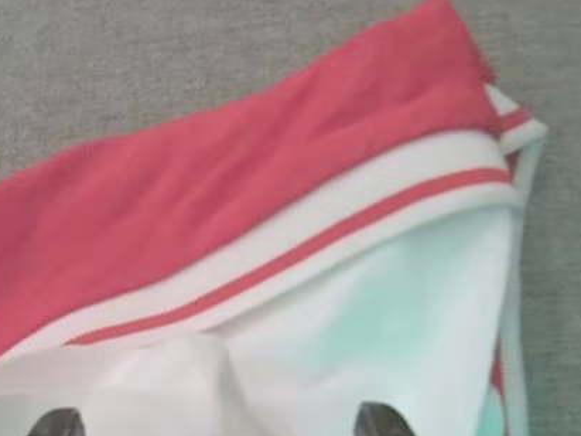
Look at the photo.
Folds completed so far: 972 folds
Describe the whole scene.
A piece of cloth with a red section, a white band with a red stripe, and white and pale mint areas lies across a grey, fabric-like surface. Two dark tips, likely the gripper's fingers, poke into view at the bottom edge. The image is somewhat soft and blurry.

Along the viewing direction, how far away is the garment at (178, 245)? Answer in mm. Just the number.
158

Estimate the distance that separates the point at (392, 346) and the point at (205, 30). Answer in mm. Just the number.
106

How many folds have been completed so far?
972 folds

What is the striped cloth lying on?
A grey woven surface

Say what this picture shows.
A close view of a folded or bunched piece of red, white and pale mint cloth, probably a garment, lying on a grey woven surface.

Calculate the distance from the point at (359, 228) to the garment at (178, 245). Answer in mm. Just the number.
41

